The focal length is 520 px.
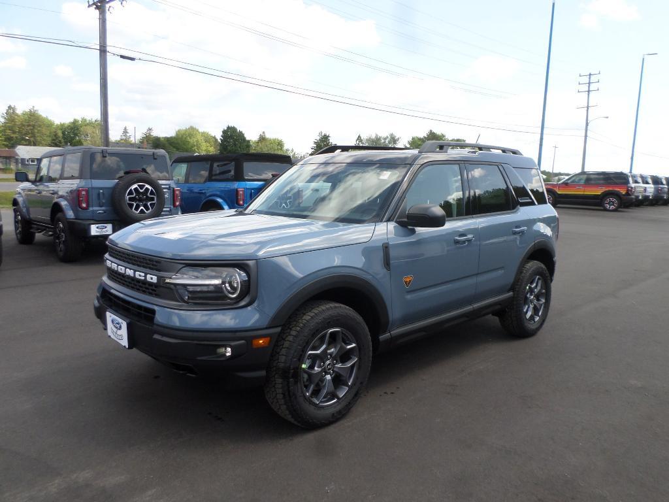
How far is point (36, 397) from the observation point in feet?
12.0

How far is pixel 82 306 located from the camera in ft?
20.2

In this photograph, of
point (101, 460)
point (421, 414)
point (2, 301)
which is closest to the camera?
point (101, 460)

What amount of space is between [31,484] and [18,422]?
79 centimetres

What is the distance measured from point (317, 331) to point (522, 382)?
197 centimetres

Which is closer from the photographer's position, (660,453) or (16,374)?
(660,453)

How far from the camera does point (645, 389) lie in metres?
4.06

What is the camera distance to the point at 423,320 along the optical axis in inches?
155

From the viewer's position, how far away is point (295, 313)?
3.14 meters

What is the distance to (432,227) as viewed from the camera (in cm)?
358

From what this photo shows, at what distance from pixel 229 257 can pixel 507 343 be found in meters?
3.30

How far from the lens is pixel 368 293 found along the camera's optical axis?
135 inches

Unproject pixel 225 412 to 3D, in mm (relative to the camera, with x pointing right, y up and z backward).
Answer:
(-735, -1093, -3490)

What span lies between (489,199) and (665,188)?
33.8 metres

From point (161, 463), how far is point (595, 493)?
7.64 feet

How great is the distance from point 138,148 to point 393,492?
27.4 feet

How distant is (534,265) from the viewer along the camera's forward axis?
5.10 metres

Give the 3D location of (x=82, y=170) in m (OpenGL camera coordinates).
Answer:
(-4.16, 1.32, -8.52)

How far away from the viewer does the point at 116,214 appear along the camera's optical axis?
8.56m

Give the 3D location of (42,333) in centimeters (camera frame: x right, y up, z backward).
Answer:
(-288, -81, -509)

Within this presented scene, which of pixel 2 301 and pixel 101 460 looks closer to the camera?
pixel 101 460

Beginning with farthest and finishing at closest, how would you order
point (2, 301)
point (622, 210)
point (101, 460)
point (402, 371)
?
point (622, 210), point (2, 301), point (402, 371), point (101, 460)

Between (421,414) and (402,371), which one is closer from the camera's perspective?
(421,414)
